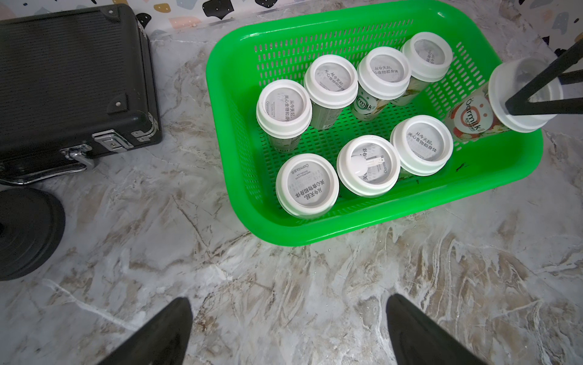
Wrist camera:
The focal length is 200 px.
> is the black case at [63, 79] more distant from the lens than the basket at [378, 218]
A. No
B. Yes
B
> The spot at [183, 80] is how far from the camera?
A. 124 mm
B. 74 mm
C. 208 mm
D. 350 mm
D
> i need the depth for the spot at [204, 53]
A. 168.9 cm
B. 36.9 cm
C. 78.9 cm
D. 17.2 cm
B
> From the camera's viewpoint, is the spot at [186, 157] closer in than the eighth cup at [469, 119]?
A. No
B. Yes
A
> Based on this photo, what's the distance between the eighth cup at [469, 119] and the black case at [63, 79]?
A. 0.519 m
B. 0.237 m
A
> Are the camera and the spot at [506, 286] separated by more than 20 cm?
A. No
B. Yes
B
